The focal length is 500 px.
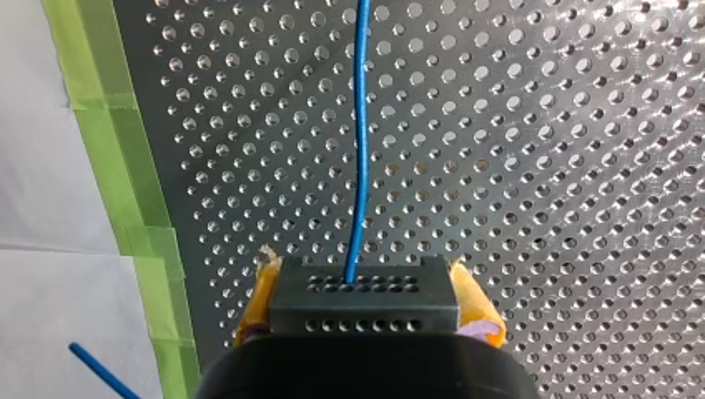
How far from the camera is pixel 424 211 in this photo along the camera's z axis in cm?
35.6

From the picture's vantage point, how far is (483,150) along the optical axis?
0.333 metres

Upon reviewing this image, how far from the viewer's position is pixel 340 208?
14.33 inches

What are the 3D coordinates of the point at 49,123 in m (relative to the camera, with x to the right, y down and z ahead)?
(-0.224, -0.066, 0.368)

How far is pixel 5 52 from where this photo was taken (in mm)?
350

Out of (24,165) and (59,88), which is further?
(24,165)

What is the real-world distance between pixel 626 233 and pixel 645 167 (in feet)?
0.157

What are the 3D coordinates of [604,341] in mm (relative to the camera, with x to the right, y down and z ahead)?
(189, 97, 381)

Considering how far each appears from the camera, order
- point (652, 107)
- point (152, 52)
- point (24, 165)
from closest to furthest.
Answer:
point (652, 107)
point (152, 52)
point (24, 165)

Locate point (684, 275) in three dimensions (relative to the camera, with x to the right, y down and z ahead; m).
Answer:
(0.230, 0.043, 0.350)

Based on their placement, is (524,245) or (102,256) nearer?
(524,245)

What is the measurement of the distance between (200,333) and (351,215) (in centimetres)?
17.6

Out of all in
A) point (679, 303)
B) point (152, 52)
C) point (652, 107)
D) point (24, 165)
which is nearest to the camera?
point (652, 107)

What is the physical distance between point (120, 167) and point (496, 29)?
280 millimetres

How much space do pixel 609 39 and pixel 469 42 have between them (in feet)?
0.264

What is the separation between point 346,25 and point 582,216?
0.202m

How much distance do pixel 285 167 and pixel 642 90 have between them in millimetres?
234

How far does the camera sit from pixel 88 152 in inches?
14.66

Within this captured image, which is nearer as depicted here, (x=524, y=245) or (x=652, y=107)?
(x=652, y=107)

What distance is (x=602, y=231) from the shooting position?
346 millimetres

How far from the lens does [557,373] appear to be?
0.398m

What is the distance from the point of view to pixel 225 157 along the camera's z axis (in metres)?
0.359

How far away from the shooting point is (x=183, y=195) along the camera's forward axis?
37.7 centimetres
